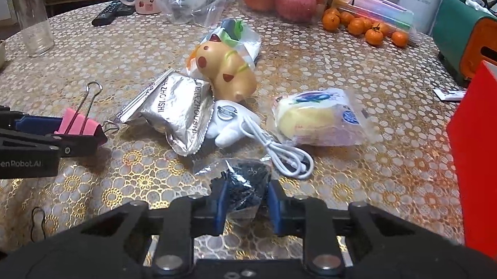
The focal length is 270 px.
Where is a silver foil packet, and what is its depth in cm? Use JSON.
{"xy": [178, 108], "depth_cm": 24.1}
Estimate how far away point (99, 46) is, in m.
0.414
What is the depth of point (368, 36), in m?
0.452
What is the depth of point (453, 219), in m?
0.194
